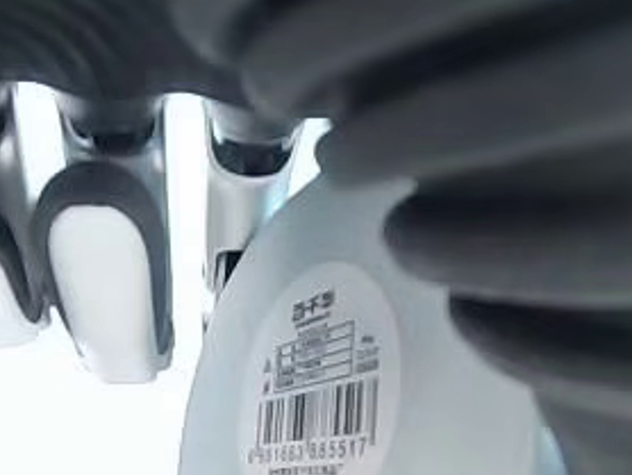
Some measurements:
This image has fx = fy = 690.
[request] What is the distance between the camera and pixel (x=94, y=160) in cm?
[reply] Looks like 10.5 centimetres.
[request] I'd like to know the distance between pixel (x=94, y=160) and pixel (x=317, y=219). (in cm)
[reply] 3.4 centimetres
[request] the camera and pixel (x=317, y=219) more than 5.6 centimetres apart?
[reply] Yes
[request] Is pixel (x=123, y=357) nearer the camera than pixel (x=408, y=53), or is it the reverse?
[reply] Pixel (x=408, y=53) is the nearer one.
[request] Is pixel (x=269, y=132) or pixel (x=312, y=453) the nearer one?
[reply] Going with pixel (x=312, y=453).
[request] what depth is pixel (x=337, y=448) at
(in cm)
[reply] Looks like 8.9 centimetres.
